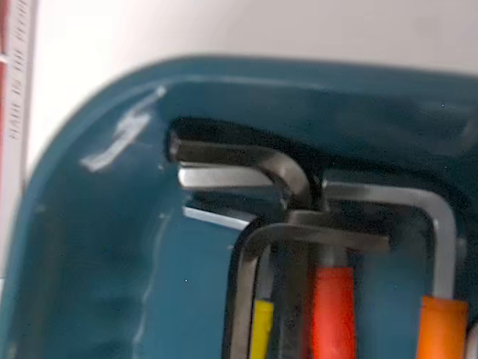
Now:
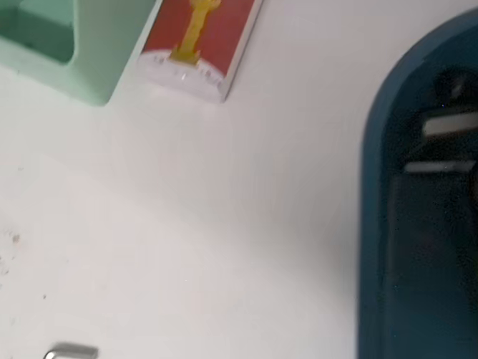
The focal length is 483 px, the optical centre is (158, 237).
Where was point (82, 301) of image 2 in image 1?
out of view
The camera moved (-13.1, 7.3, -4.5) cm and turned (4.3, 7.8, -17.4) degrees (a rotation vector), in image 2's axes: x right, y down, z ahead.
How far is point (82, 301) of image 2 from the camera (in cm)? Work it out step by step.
Same point in image 1: out of view, so can't triangulate
Estimated depth ≈ 25.0 cm
